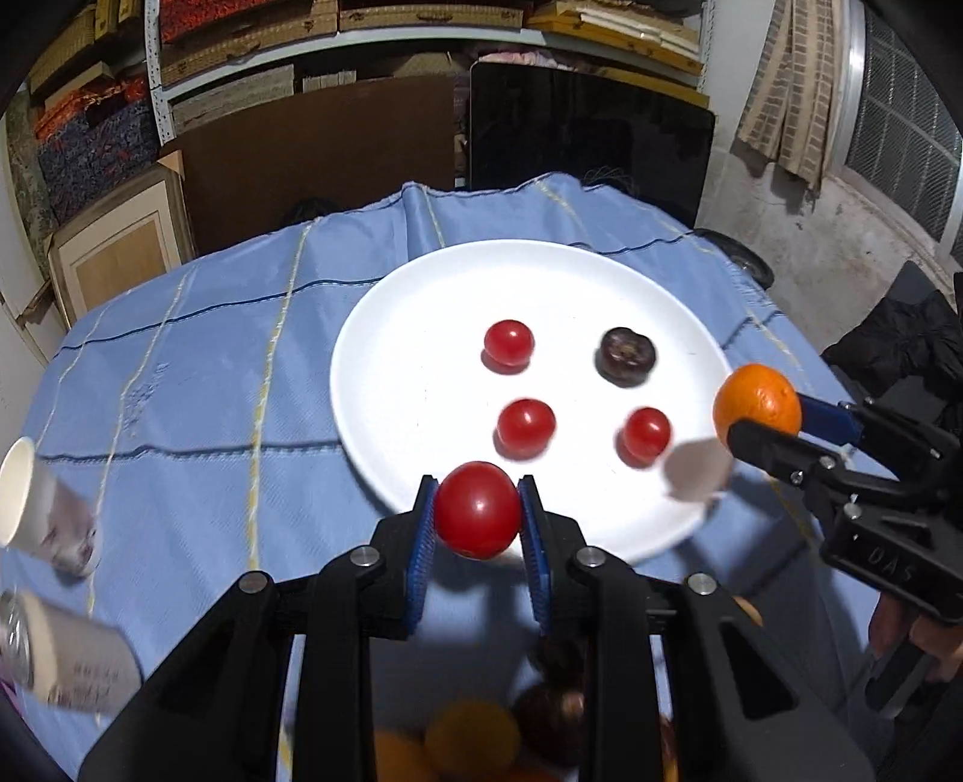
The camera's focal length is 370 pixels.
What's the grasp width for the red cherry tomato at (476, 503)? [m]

0.028 m

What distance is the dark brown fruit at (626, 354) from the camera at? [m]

0.225 m

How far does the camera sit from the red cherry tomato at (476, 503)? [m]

0.102 m

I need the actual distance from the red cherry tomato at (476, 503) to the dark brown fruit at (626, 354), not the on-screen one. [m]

0.168 m

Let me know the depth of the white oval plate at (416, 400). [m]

0.221 m

